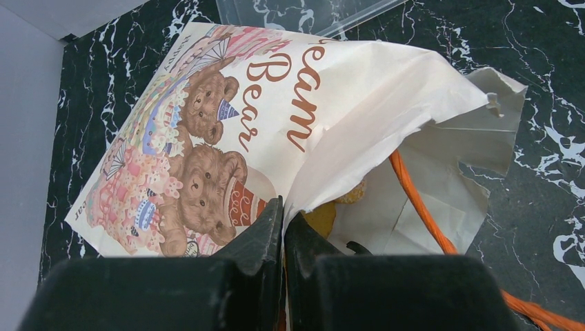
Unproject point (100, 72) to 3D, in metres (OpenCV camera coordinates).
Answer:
(-0.305, -0.156, 0.482)

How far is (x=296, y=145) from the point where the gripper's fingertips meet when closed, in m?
0.031

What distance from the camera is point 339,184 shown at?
10.7 cm

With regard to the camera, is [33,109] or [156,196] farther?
[33,109]

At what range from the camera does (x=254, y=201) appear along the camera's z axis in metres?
0.158

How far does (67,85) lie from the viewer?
1.652 feet

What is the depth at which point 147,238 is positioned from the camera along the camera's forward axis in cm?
19.7

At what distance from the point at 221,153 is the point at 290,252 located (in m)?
0.102

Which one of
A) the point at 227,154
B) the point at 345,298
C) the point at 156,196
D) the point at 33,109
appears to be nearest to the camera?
the point at 345,298

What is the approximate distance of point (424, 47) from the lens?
0.992 ft

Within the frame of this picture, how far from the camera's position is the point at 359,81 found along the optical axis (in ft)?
0.441

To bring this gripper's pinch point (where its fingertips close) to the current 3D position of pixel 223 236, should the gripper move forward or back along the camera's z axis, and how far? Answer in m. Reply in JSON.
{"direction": "forward", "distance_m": 0.019}

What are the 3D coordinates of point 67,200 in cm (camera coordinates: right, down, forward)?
(-31.1, 4.5, 41.8)

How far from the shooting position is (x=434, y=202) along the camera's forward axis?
0.242m

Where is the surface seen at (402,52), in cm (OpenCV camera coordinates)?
(4.8, -4.8, 12.4)

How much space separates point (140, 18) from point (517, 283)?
59.9cm

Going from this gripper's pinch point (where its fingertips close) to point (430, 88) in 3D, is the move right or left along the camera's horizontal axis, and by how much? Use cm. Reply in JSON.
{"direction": "right", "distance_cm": 5.5}

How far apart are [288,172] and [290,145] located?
0.045 ft

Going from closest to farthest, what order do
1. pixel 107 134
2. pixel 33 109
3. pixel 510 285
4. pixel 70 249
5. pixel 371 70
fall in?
pixel 371 70
pixel 510 285
pixel 70 249
pixel 107 134
pixel 33 109

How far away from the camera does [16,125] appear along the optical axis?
45.1cm

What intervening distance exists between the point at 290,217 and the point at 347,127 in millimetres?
47

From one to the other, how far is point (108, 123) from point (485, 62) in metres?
0.479

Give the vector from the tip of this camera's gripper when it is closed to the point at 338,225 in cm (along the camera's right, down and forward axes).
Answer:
(5.0, 3.4, 13.0)

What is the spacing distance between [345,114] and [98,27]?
0.578 meters

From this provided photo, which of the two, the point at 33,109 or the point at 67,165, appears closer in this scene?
the point at 67,165

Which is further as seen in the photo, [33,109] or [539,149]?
[33,109]

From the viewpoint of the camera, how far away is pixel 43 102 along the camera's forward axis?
0.499 m
